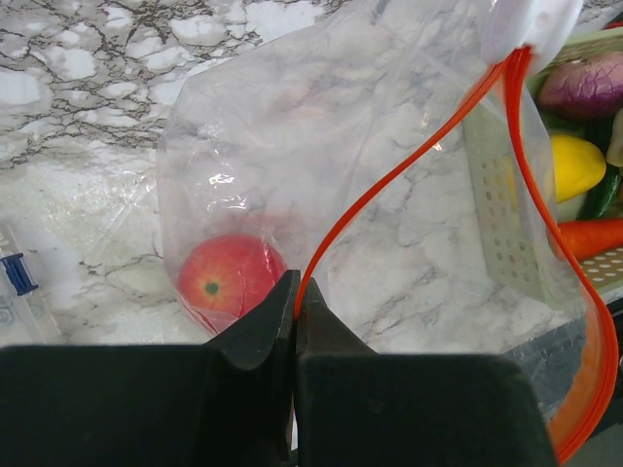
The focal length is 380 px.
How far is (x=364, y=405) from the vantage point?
31mm

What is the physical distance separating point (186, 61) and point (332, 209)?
0.544 feet

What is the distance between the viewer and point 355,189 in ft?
1.115

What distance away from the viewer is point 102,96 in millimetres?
279

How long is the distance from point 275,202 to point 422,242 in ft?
0.481

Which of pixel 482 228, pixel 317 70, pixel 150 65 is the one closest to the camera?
pixel 150 65

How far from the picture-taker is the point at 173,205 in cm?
30.0

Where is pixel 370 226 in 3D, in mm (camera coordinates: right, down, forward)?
(51, -11, 347)

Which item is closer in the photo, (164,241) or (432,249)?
(164,241)

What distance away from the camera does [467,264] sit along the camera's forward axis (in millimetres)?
380

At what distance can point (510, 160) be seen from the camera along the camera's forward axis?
0.316 meters

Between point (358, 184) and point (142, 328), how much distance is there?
21.7 cm

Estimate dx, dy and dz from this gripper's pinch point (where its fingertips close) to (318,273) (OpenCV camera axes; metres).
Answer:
(0.010, 0.013, 0.189)

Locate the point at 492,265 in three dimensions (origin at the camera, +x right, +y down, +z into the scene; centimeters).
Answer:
(17.7, 2.7, 37.7)

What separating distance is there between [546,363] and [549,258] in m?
0.185

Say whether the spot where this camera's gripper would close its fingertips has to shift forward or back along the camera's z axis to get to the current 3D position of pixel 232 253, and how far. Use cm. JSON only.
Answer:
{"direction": "forward", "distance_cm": 10.2}

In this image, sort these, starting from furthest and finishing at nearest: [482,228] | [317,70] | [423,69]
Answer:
[482,228] → [423,69] → [317,70]

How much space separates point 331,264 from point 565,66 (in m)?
0.275

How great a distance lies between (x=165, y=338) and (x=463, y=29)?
0.383 m

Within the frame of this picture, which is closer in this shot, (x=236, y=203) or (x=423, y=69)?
(x=236, y=203)

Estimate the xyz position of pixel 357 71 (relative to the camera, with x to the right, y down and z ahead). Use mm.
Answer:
(38, -145, 330)

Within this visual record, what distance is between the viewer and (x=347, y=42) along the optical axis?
1.067ft

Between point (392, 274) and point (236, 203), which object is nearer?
point (236, 203)

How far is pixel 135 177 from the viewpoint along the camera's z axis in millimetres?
291

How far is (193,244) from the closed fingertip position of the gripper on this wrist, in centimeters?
18.3

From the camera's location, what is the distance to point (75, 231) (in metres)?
0.283

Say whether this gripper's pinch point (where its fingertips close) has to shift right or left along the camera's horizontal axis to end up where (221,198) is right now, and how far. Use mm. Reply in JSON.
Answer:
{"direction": "left", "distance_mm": 69}
